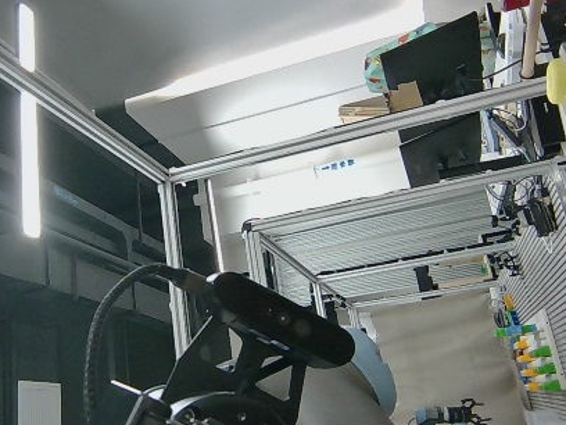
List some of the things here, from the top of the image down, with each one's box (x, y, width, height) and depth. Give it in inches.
- black plastic object: [523, 197, 35, 41], 76.9 in
- black plastic object: [209, 272, 146, 95], 13.4 in

